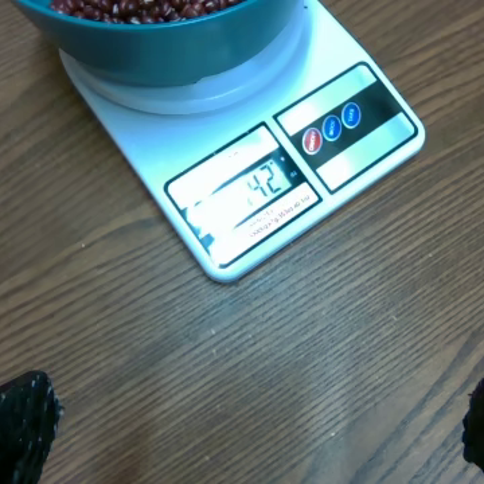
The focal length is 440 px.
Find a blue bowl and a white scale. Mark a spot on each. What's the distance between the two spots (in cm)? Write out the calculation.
Blue bowl: at (159, 54), depth ≈ 18.3 cm
White scale: at (256, 147), depth ≈ 24.2 cm
Offset across the image ≈ 4.7 cm
Depth offset = 24.2 − 18.3 = 5.9 cm
Total distance = √(offset across the image² + depth offset²) = √(4.7² + 5.9²) = 7.5 cm
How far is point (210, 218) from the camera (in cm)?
23.3
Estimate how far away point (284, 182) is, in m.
0.240
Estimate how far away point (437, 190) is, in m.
0.261
